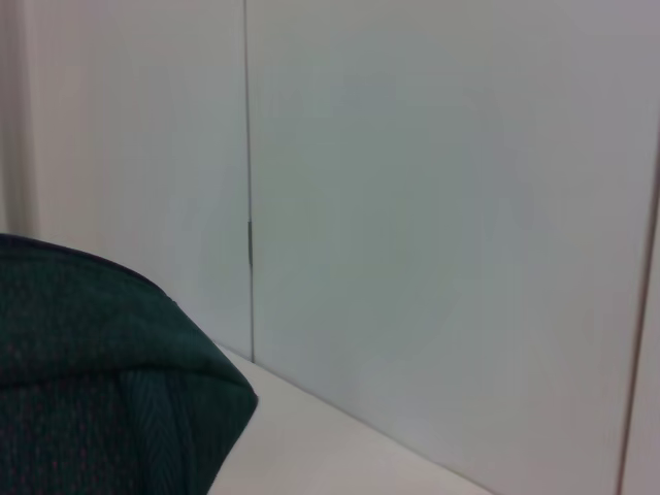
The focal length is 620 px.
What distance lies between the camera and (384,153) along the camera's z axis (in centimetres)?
44.0

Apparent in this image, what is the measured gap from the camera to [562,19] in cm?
32.6

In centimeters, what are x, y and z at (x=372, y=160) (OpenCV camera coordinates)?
(2.6, -6.5, 45.0)

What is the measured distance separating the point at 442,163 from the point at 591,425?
17.7cm

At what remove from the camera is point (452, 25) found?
1.235ft

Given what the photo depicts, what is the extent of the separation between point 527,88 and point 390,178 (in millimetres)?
122

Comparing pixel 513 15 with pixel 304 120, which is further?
pixel 304 120

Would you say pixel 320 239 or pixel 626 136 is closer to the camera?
pixel 626 136

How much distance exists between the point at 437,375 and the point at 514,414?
0.204ft

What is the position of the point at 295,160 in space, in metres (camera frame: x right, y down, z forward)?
(-0.035, -0.075, 0.520)

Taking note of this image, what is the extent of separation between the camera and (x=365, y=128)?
450mm

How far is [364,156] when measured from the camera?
0.456 meters

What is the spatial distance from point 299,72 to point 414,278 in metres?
0.190

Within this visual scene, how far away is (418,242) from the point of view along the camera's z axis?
0.430 meters

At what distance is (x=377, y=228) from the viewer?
45.9 cm

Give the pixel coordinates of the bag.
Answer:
(94,392)

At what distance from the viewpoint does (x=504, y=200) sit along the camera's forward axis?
37.0 cm
